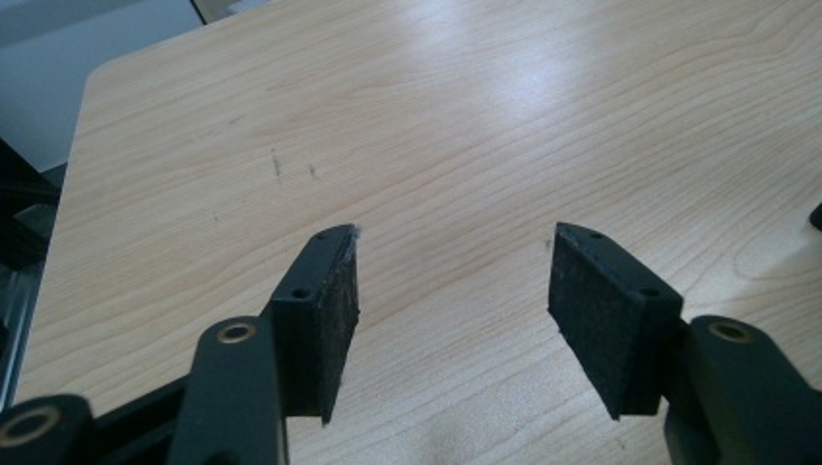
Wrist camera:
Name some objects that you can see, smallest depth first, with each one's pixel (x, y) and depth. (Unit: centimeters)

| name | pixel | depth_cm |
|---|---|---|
| small black object | [731, 396] | 6.7 |
| small black object | [247, 376] | 7.4 |

